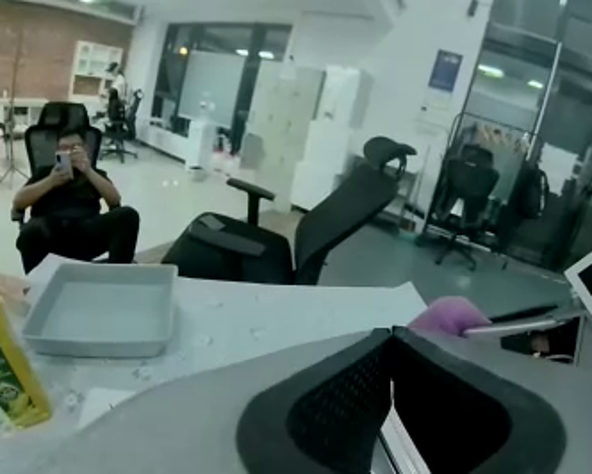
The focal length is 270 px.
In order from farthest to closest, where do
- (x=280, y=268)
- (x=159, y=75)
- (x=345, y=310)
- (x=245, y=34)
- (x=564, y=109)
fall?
(x=159, y=75)
(x=245, y=34)
(x=564, y=109)
(x=280, y=268)
(x=345, y=310)

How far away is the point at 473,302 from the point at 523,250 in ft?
4.946

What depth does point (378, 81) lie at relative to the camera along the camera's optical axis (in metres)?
2.674

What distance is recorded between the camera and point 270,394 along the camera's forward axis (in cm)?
8.0

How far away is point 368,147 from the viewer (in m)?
1.129

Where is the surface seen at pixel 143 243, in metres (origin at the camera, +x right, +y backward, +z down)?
(-1.307, -2.342, 0.075)

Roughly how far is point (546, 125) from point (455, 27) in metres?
1.568

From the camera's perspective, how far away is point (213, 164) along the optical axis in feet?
13.868

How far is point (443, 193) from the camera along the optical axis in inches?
90.88

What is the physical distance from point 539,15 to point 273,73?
10.935ft

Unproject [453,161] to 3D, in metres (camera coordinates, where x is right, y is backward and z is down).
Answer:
(1.384, -2.057, -0.670)

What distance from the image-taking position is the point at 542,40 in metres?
1.672

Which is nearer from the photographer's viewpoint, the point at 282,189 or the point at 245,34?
the point at 282,189

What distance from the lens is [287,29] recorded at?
11.138 ft

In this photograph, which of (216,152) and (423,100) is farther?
(216,152)

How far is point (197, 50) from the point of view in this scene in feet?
14.083

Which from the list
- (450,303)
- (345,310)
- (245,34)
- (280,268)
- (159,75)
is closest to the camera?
(450,303)

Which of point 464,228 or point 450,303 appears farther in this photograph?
point 464,228

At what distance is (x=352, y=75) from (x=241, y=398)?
10.101 feet

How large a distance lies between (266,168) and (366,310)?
9.915 ft

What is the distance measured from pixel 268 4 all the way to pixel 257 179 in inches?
101.29

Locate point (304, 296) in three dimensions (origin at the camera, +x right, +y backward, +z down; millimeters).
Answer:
(12, -486, 105)

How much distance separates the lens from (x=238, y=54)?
12.825ft
